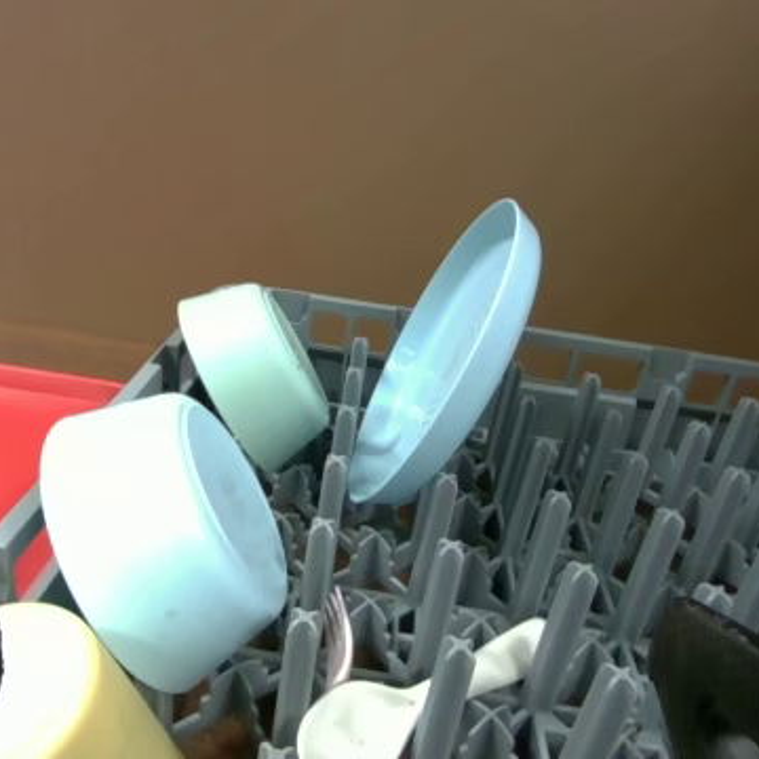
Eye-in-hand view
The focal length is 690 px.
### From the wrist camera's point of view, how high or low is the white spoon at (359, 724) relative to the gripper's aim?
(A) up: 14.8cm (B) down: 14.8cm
(B)

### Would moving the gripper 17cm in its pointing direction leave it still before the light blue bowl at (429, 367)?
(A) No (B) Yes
(B)

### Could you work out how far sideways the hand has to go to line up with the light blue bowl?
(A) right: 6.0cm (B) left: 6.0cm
(A)

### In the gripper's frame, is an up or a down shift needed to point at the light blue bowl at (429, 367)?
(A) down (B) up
(A)

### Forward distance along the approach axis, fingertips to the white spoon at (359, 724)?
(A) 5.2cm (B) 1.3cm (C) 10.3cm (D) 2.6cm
(C)

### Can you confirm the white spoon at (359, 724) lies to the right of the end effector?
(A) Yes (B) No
(A)

